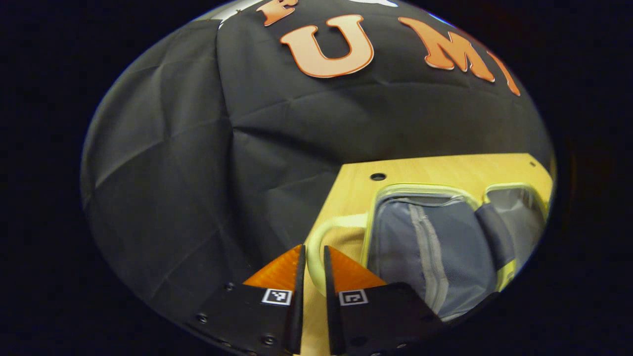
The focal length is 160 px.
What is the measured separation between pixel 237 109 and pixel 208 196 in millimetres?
407

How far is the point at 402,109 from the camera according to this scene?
422 millimetres

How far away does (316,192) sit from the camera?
0.673 metres

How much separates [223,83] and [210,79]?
2.71 inches

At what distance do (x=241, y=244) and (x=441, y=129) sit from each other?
918 mm

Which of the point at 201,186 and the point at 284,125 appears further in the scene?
the point at 284,125

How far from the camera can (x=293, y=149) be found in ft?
2.016

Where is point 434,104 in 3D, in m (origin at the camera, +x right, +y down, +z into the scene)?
(0.399, -0.294, 0.360)

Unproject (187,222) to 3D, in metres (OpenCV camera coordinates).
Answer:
(-0.398, 0.145, 0.353)

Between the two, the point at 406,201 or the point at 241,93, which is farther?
the point at 241,93

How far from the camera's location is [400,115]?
43.7 cm

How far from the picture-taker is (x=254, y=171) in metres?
0.613

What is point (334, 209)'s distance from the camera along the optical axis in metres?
0.391

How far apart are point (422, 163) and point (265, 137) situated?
0.611 metres

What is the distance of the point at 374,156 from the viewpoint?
57.4 cm

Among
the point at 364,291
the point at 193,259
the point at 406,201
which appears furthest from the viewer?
the point at 193,259

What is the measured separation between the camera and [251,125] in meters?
0.554

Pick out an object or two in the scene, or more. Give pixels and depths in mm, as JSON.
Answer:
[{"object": "pale yellow suitcase", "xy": [420, 247], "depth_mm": 192}, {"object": "wooden table", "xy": [445, 168], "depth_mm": 411}]
